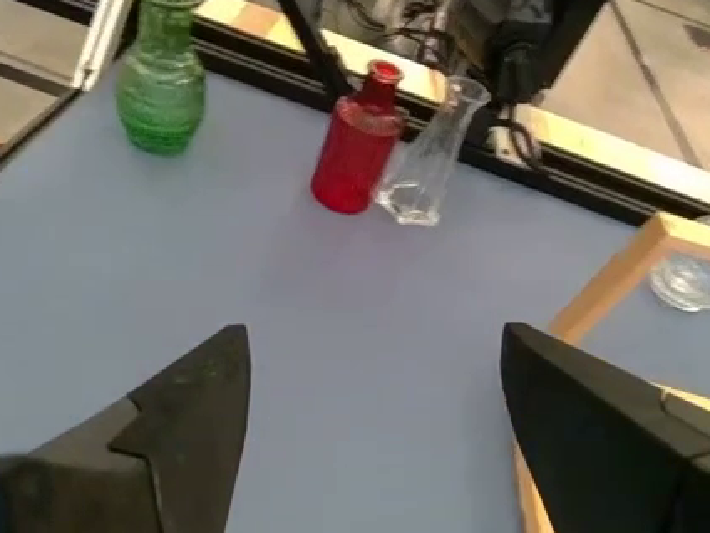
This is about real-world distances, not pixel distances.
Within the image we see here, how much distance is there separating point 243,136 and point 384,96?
159 mm

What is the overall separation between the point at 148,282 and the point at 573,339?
11.40 inches

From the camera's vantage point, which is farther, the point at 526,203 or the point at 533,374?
the point at 526,203

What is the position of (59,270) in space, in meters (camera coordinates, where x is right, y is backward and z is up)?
(-0.199, -0.355, -0.003)

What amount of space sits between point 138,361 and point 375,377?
157mm

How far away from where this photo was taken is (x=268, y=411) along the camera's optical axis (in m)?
0.336

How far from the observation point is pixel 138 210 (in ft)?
1.349

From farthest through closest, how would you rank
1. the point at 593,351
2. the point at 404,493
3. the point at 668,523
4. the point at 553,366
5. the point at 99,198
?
1. the point at 593,351
2. the point at 99,198
3. the point at 404,493
4. the point at 553,366
5. the point at 668,523

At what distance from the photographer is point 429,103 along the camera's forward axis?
624mm

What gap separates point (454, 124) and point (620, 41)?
3.937 metres

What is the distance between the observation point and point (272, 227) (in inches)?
17.46

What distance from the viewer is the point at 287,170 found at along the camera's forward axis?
0.497m

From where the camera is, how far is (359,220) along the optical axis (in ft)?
1.583

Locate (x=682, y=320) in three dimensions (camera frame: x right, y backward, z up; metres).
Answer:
(0.304, -0.526, -0.051)

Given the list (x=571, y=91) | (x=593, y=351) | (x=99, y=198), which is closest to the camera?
(x=99, y=198)

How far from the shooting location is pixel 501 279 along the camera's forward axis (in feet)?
1.595

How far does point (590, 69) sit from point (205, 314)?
339.8cm

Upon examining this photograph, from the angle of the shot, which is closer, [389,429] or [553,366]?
[553,366]

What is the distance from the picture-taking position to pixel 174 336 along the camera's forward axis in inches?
13.78

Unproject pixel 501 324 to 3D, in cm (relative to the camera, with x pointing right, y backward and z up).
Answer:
(11.8, -44.9, -4.7)

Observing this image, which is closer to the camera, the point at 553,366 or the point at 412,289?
the point at 553,366

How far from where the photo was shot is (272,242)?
43.2 centimetres

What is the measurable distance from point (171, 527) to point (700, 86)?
14.147ft
